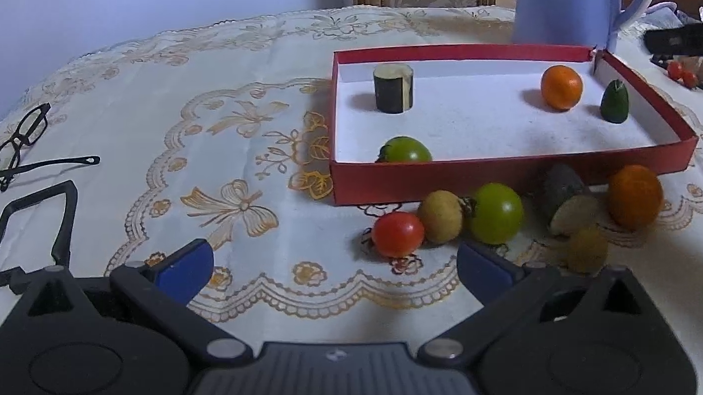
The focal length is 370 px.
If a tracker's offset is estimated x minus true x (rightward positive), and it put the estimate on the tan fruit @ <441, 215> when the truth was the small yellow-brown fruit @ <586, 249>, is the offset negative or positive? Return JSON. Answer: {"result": "negative"}
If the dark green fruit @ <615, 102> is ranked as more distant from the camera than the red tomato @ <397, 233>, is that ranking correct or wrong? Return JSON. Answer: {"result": "correct"}
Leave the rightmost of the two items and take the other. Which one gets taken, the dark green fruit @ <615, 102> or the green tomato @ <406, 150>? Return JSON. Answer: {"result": "the green tomato"}
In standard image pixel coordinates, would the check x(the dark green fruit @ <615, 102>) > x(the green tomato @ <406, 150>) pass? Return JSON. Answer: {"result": "yes"}
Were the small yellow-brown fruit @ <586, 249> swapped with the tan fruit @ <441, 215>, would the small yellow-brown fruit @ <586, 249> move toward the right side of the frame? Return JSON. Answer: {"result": "no"}
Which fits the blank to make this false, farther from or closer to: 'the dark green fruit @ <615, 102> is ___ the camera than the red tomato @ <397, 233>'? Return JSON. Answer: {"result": "closer to"}
